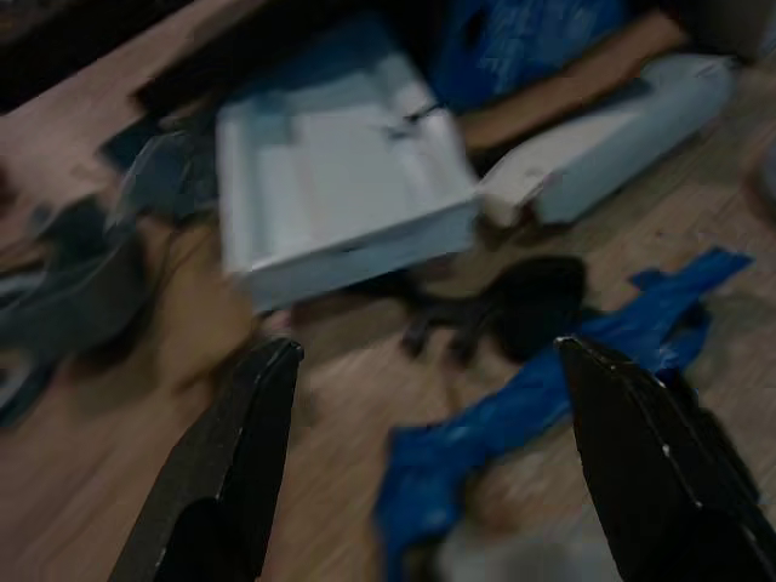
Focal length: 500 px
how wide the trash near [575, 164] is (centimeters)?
The trash near [575, 164]: about 3.5 centimetres.
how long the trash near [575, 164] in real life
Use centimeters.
I'd say 13.1 centimetres.
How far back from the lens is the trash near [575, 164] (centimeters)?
Approximately 20.9 centimetres.
